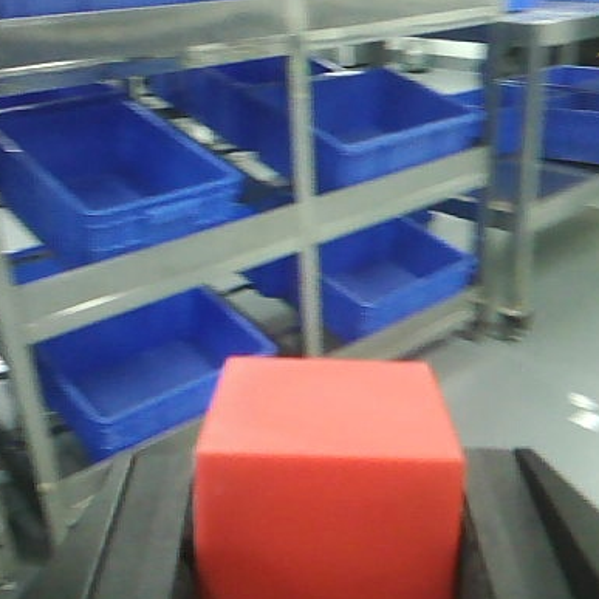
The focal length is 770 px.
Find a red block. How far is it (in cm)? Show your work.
Pixel: (327, 516)
Endpoints: (194, 513), (462, 521)
Size in pixels = √((462 − 194)² + (521 − 513)²) = 268 px
True size ≈ 3.3 cm
Depth = focal length × true size / size in pixels = 770 × 3.3 / 268 = 9.5 cm
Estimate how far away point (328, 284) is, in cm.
194.7
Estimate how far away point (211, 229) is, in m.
1.48
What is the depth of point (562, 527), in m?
0.09
